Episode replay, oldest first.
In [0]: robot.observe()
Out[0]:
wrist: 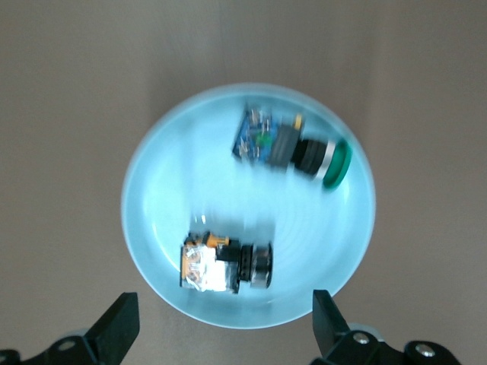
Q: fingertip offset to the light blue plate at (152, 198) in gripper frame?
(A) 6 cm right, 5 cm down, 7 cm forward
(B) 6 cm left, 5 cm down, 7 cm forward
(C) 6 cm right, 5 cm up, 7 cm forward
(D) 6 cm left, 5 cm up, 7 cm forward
D
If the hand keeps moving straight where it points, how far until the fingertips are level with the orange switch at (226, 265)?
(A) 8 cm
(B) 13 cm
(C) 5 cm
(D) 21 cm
C
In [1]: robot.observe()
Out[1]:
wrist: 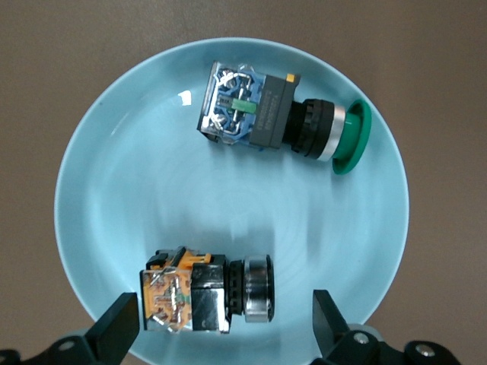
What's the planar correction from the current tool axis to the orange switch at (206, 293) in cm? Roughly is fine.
1 cm left, 1 cm up
